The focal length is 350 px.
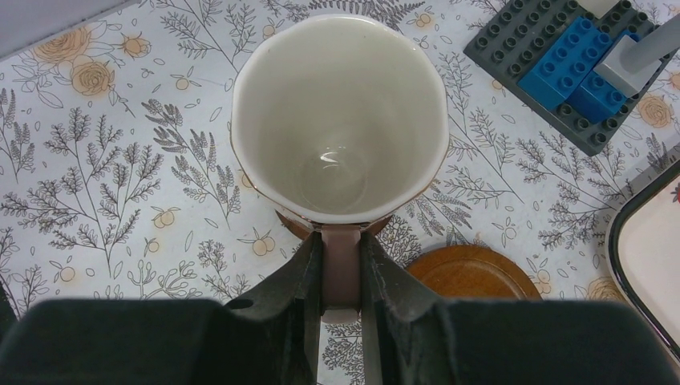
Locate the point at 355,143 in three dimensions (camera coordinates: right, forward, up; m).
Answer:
(0.007, 0.187, 0.029)

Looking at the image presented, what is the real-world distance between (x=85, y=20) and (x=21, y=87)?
0.067 meters

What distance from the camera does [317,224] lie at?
4.86 inches

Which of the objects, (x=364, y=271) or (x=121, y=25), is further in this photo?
(x=121, y=25)

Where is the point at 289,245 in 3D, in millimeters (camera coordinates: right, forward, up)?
(-37, 234, -33)

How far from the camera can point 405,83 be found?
0.472 ft

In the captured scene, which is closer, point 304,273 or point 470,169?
point 304,273

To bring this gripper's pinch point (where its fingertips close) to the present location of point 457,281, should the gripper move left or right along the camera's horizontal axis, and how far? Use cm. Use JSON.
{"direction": "right", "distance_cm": 7.6}

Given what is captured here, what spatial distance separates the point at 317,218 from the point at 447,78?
20.1cm

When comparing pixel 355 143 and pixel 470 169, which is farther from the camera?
pixel 470 169

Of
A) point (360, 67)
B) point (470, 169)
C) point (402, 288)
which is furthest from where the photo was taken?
point (470, 169)

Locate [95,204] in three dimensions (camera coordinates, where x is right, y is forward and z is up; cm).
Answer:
(-16.8, 23.2, -0.6)

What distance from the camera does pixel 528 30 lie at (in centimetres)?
27.1

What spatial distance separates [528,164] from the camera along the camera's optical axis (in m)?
0.258

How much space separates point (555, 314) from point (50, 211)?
291 mm

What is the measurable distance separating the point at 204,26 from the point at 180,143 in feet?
0.316

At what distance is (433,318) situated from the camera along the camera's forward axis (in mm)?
34

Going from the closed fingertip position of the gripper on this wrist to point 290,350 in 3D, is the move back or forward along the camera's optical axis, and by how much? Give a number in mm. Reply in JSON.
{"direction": "back", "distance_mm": 100}

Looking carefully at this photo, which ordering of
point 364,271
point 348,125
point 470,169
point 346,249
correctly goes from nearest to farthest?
point 364,271 → point 346,249 → point 348,125 → point 470,169

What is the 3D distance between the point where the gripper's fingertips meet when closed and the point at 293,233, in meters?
0.093

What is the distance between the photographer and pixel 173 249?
0.229 meters

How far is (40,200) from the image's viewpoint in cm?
23.0

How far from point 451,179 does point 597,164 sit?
4.58 inches

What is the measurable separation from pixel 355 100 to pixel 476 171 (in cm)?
13.2

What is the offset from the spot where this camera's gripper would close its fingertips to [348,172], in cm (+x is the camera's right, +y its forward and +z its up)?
(0.4, 4.4, 3.1)

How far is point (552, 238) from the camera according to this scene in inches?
9.74

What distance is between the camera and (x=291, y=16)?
10.70 inches
